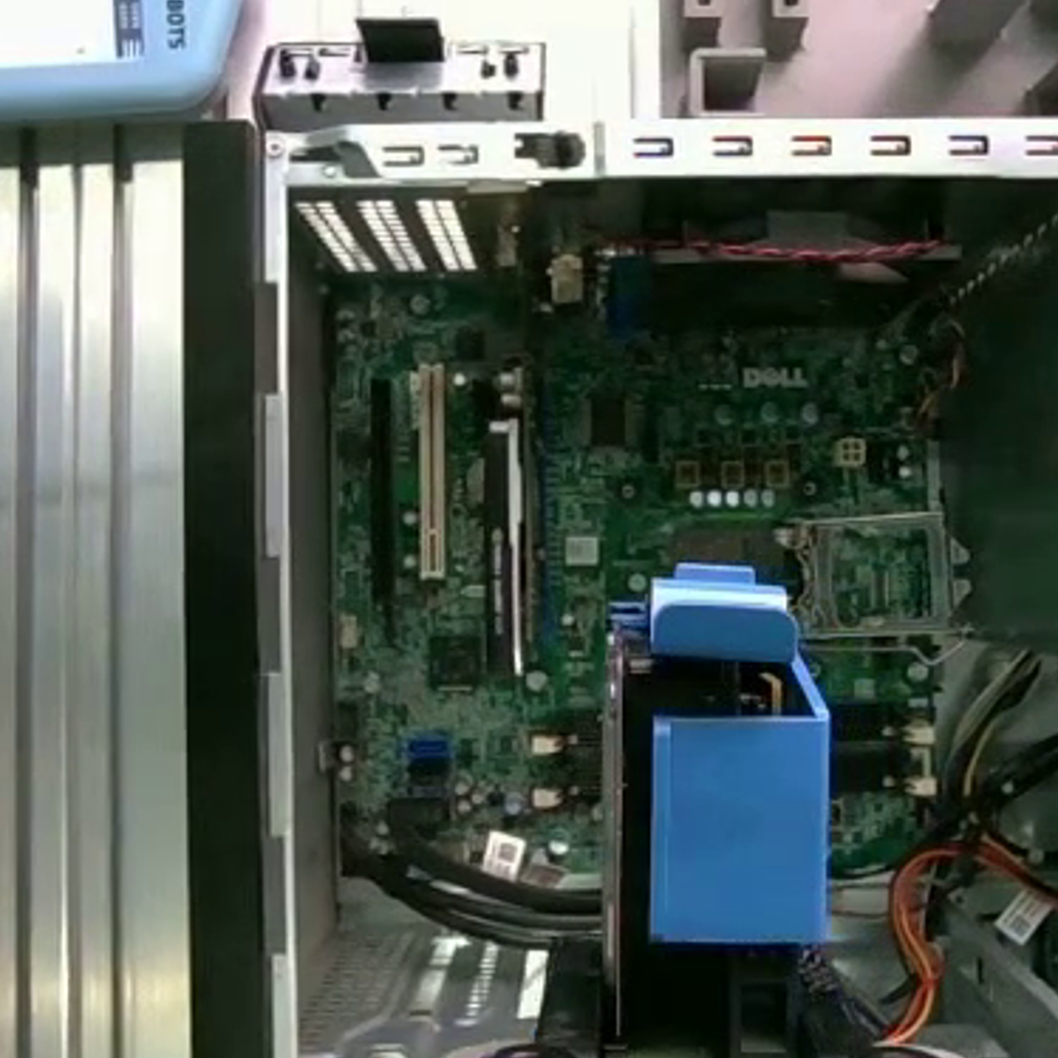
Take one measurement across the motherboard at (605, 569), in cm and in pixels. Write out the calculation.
Physical size ≈ 24.7 cm
Edge pixels: (334, 574), (948, 563)
Size in pixels = sqrt((948 - 334)^2 + (574 - 563)^2) = 614 px
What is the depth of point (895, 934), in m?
0.417
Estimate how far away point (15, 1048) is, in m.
0.461
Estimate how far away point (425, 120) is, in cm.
34.9
